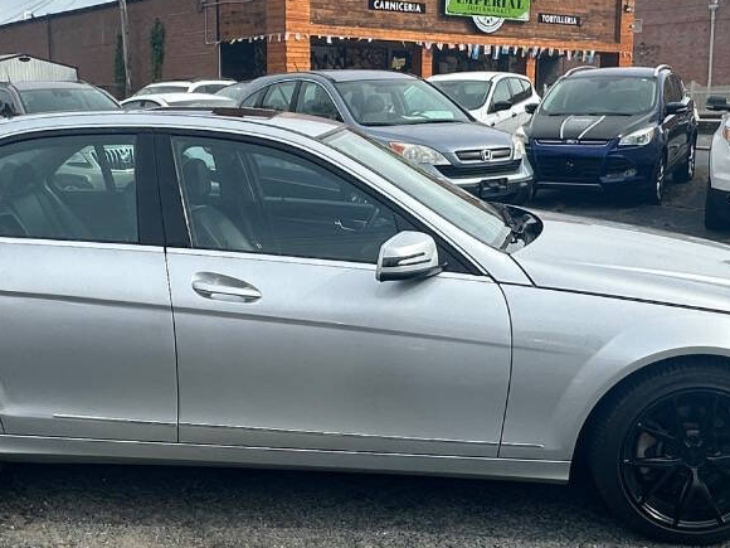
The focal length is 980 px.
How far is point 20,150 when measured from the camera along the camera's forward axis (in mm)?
3872

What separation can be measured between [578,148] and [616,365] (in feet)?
28.9

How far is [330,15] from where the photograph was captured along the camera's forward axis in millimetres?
31548

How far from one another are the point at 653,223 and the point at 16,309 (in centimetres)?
864

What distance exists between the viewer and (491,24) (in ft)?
120

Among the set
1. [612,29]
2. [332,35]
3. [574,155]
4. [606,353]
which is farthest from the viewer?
[612,29]

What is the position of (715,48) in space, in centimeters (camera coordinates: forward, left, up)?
(5252, -1824, 1178)

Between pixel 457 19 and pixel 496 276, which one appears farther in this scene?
pixel 457 19

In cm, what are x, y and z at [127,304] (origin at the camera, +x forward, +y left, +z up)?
(358, 88, -11)

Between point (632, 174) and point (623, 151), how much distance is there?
297 mm

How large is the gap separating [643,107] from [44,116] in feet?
33.0

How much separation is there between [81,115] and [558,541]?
2.50 m

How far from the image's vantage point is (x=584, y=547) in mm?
3595

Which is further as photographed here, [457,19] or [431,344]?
[457,19]

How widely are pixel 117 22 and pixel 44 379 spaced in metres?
41.8

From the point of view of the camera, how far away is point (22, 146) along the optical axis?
387 centimetres

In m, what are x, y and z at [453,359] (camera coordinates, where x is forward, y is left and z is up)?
(3.52, -0.31, -0.31)

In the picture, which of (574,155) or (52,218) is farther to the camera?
(574,155)

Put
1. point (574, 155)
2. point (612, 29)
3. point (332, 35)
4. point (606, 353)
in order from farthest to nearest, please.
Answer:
1. point (612, 29)
2. point (332, 35)
3. point (574, 155)
4. point (606, 353)

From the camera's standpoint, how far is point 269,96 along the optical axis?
11.7 metres

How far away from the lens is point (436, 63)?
118ft

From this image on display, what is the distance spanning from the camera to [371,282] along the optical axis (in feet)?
11.7

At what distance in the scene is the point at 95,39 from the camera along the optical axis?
1761 inches
